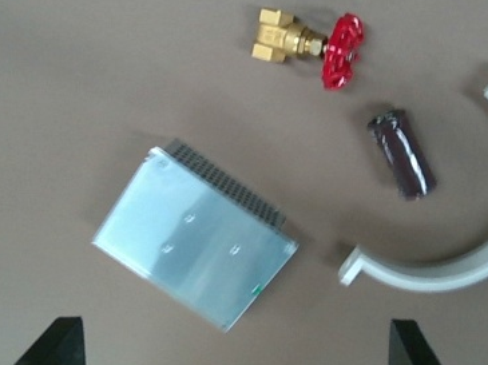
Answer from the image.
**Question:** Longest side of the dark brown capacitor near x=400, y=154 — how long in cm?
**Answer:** Approximately 6.7 cm.

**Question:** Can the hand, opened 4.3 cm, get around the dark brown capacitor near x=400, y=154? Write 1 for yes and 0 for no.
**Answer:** 1

